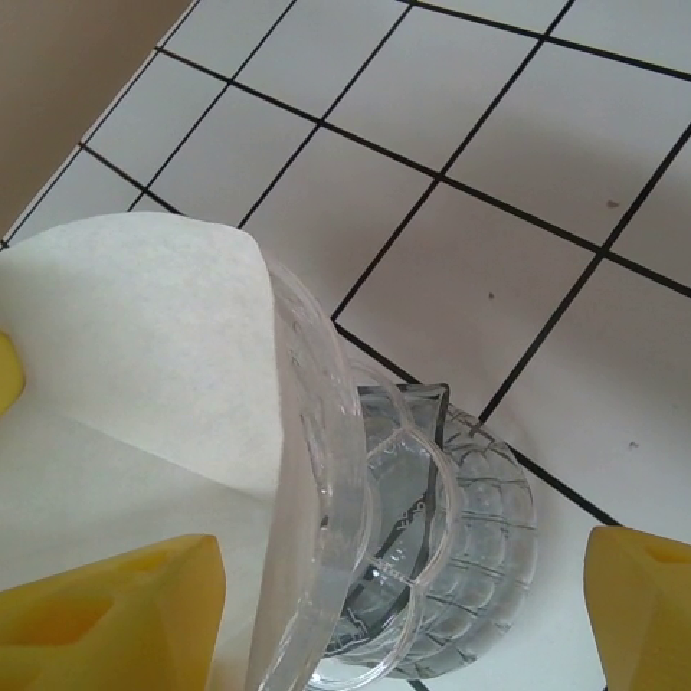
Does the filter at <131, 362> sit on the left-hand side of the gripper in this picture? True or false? True.
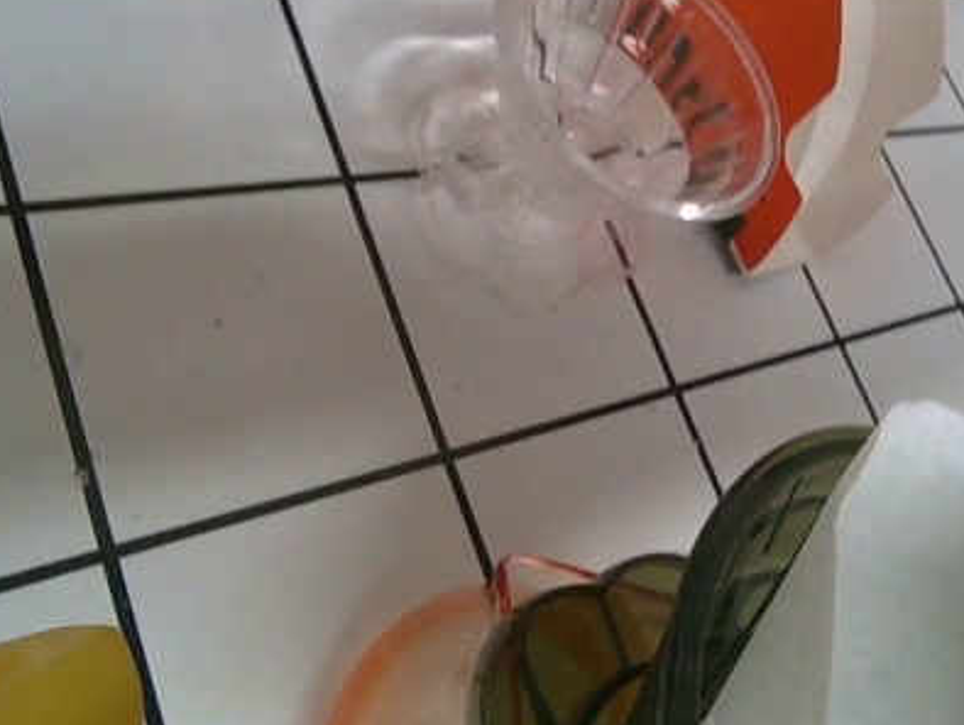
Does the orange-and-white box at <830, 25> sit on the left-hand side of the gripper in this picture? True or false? False.
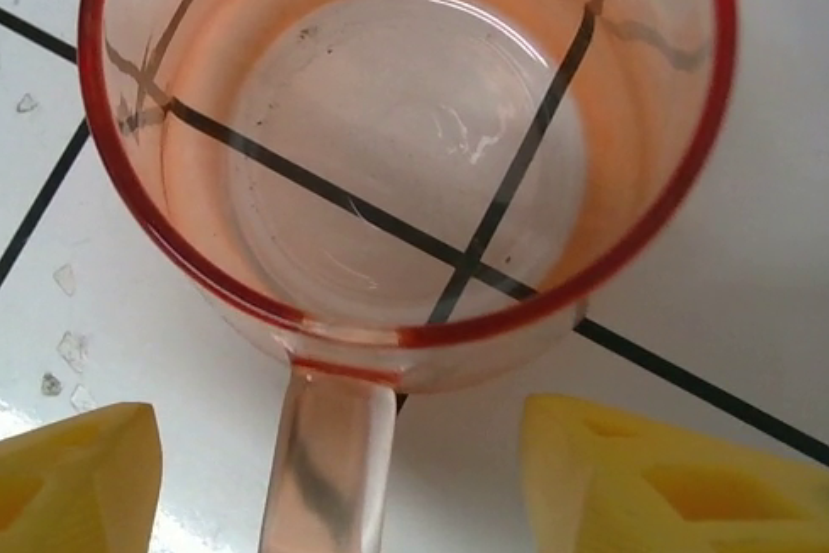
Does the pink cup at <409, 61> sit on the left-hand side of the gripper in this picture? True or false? False.
